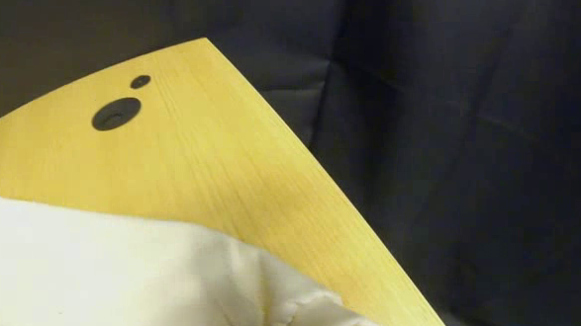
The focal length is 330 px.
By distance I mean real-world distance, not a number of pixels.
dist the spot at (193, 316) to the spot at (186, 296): 14 millimetres
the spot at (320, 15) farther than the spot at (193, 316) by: 359 millimetres
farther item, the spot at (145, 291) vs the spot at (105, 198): the spot at (105, 198)
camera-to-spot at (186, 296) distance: 155 millimetres
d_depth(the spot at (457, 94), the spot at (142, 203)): 180 millimetres
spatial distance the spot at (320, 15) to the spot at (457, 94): 280 millimetres
